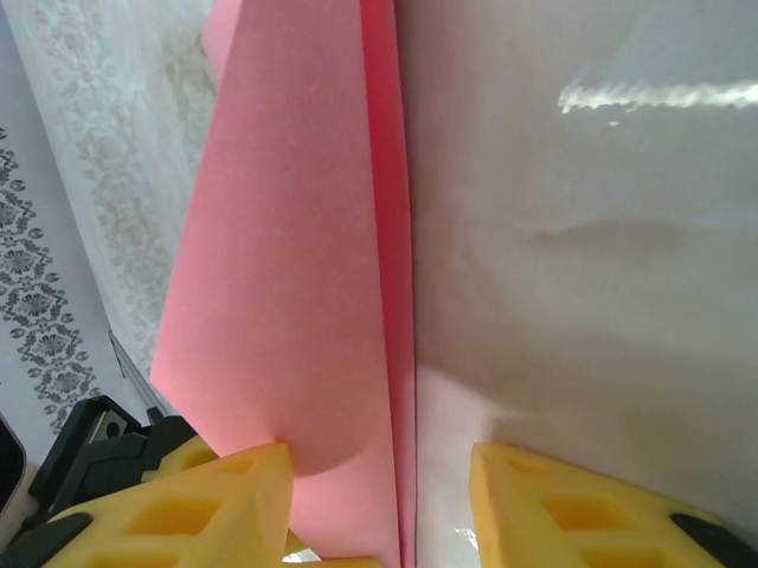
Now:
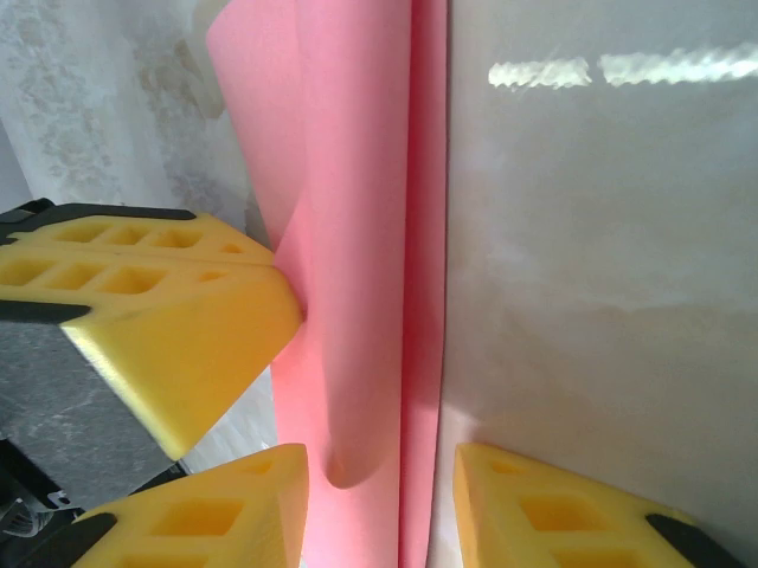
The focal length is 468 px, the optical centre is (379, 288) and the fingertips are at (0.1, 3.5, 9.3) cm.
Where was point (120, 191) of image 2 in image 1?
[149, 194]
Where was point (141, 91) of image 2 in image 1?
[167, 83]
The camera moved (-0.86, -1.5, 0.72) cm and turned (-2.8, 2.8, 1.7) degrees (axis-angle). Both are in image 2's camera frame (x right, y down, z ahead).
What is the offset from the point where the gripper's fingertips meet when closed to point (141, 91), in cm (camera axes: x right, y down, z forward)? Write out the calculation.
Match in image 1: (167, 83)
Lens distortion: small
With the camera's turn undone = (167, 83) rotated by (2.8, -2.8, -1.7) degrees = (127, 57)
Parallax in y = 57 − 91 = -34 px
Pixels from centre = 57 − 288 = -231 px
Depth = (focal length × move down − pixels from centre × move ahead) ÷ parallax = (468 × (-1.5) − (-231) × 0.72) ÷ (-34) = (-702 − (-166.32)) ÷ (-34) = -535.68 ÷ (-34) = 15.8 cm
Right of the camera ≈ -8.2 cm
Down from the camera ≈ -6.8 cm
Offset = (right, down, depth) − fingertips = (-8.2, -6.8, 15.8) − (0.1, 3.5, 9.3) = (-8.3, -10.3, 6.5) cm
If I closed now, would that point be between the fingertips? no
